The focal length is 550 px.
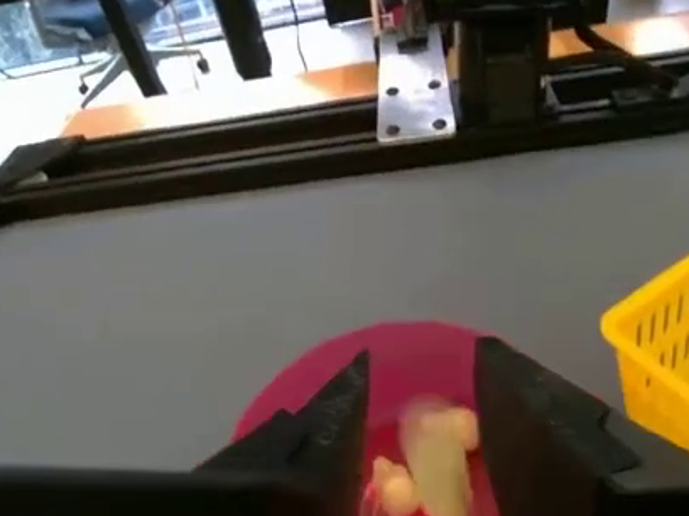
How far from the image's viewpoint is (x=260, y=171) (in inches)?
14.41

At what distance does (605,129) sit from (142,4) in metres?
1.999

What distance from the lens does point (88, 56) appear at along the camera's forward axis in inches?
106.24

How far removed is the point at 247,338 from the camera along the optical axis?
276mm

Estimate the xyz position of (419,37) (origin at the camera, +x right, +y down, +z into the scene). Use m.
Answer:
(0.060, -0.175, 0.435)

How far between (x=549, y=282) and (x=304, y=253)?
133 millimetres

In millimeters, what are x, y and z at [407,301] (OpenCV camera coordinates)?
(32, 22, 273)

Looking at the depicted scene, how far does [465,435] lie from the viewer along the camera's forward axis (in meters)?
0.203

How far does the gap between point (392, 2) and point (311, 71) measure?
0.290ft

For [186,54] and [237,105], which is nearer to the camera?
[237,105]

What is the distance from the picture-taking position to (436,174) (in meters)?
0.343

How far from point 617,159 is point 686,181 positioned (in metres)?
0.040

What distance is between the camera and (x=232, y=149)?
0.404 meters

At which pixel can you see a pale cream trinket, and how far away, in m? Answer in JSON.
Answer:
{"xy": [436, 466], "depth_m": 0.203}

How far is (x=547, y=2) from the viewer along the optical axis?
0.927 ft

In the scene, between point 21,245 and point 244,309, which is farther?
point 21,245

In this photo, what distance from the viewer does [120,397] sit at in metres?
0.264
